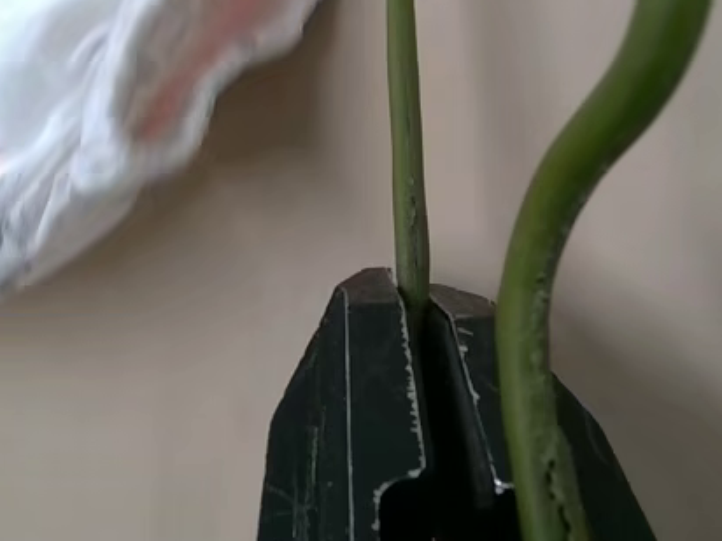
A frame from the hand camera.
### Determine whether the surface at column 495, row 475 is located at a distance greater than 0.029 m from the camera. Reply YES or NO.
YES.

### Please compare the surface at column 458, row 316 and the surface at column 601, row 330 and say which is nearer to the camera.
The surface at column 458, row 316.

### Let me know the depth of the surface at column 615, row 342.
0.102 m.

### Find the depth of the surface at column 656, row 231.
0.100 m.

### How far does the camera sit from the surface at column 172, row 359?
0.133 m.

